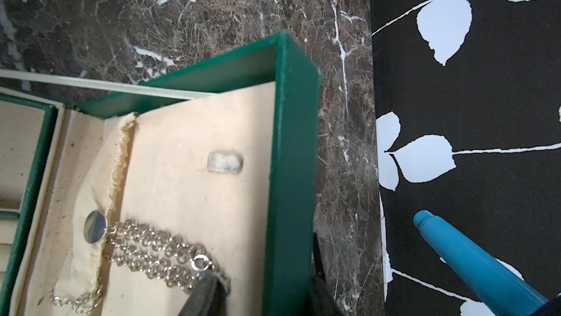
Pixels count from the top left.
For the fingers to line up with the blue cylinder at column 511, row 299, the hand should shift 180 mm to the right.
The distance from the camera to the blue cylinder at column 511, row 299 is 171 mm.
